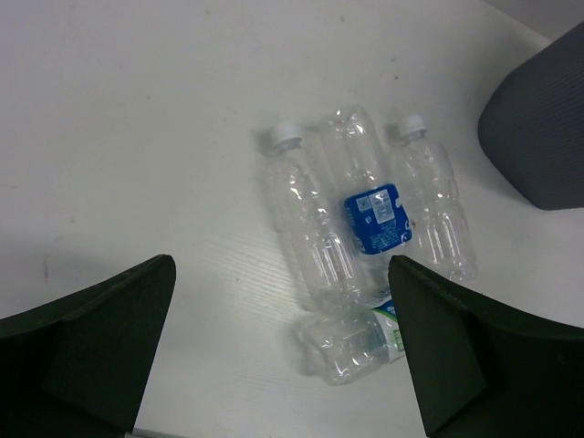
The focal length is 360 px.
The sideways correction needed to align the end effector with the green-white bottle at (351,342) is 6.5cm right.
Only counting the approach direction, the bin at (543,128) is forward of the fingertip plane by 28.0cm.
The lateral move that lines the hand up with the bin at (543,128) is 31.0cm right.
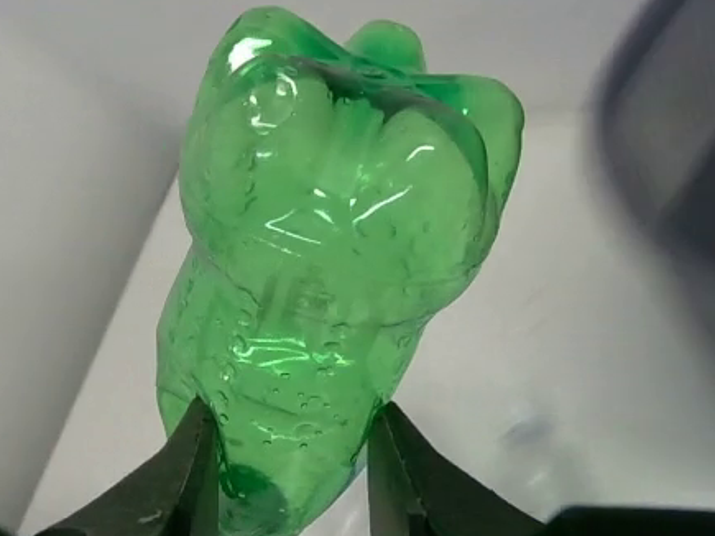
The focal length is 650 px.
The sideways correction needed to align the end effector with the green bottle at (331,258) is 0.6cm right.
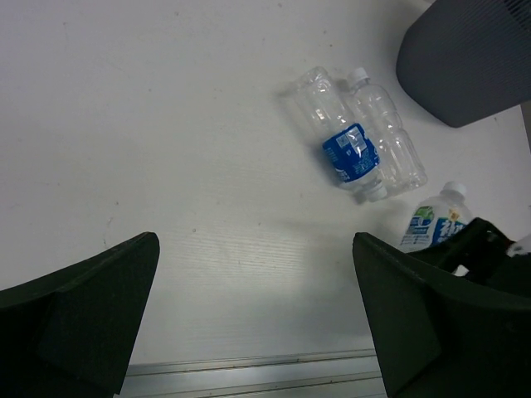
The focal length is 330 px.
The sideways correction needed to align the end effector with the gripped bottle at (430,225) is 20.7cm right.
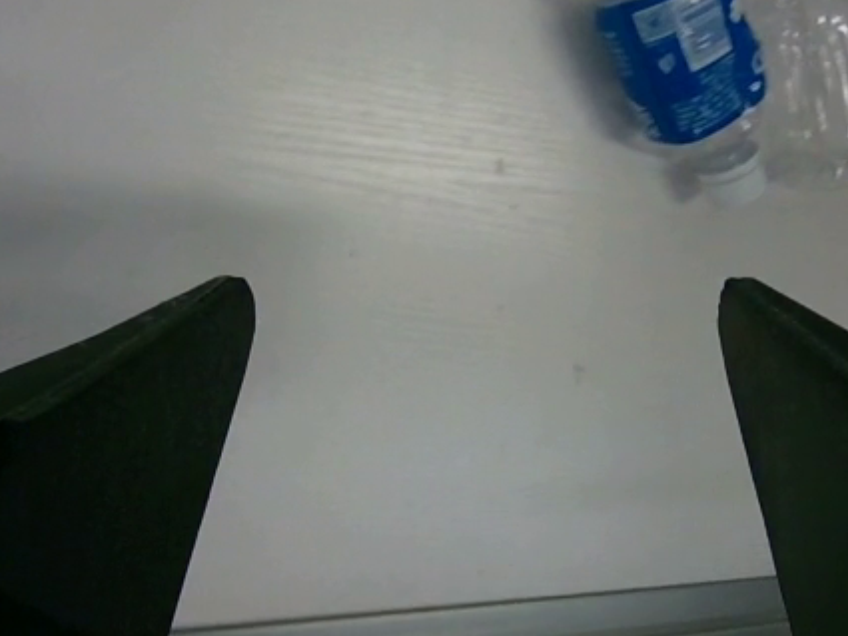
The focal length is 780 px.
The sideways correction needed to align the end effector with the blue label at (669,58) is 7.1cm right.
